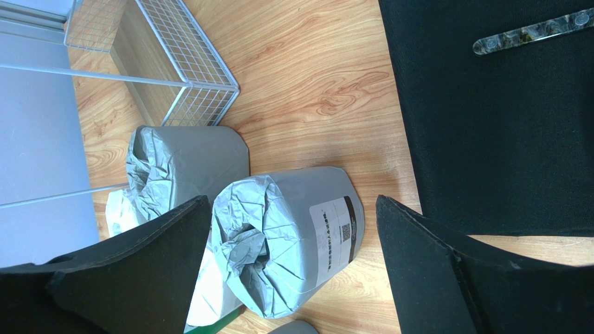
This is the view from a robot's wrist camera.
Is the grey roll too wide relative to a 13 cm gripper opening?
no

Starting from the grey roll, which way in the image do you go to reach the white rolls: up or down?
down

